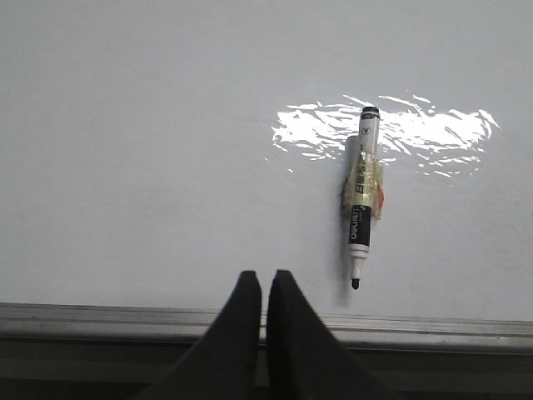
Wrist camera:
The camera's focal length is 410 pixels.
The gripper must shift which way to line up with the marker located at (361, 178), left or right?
Relative to the gripper, the marker located at (361, 178) is on the right.

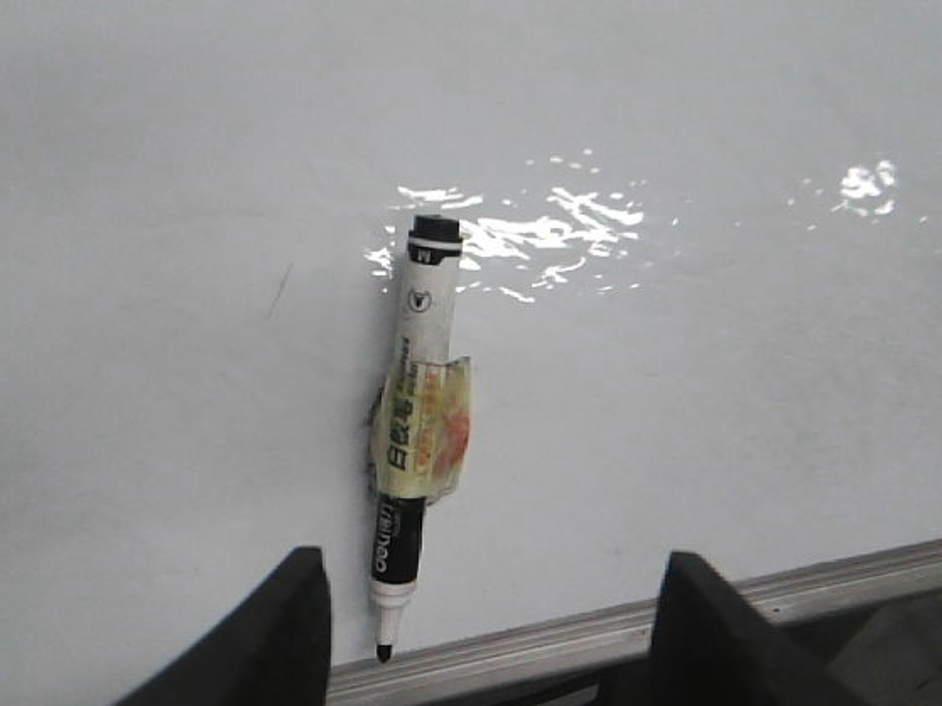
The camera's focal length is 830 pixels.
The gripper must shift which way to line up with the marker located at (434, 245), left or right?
Relative to the gripper, the marker located at (434, 245) is on the left.

